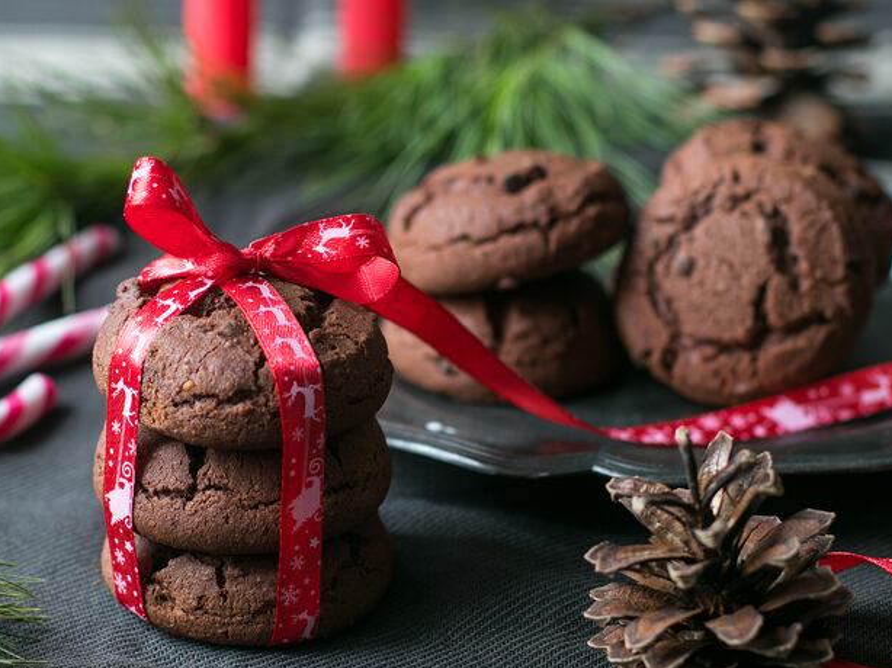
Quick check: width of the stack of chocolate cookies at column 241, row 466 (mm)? 64 millimeters.
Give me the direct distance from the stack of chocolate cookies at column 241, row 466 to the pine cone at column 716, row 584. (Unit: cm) 10.5 centimeters.
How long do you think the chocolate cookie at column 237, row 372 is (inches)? 2.5 inches.
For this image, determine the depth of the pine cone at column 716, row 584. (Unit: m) 0.419 meters.
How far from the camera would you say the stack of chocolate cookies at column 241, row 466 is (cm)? 43.6 centimeters.
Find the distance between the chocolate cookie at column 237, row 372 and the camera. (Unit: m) 0.425 meters.
